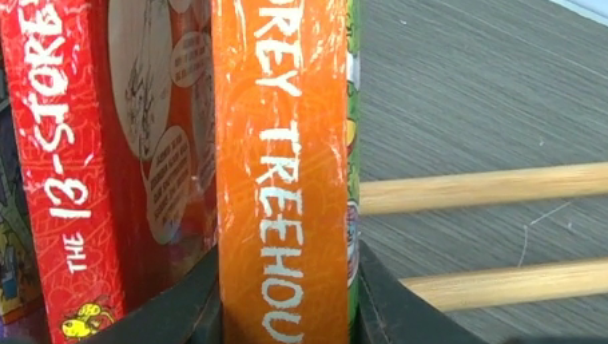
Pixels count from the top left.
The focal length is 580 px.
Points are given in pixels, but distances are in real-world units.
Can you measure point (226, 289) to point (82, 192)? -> 3.2 centimetres
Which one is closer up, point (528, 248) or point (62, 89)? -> Point (62, 89)
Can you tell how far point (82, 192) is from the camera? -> 10.3 centimetres
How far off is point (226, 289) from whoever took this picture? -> 9.6 centimetres
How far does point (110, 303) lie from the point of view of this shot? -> 10.9 centimetres
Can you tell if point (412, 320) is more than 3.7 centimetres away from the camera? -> Yes
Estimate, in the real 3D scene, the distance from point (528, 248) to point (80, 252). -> 24.1 centimetres
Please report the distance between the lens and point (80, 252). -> 10.6 centimetres
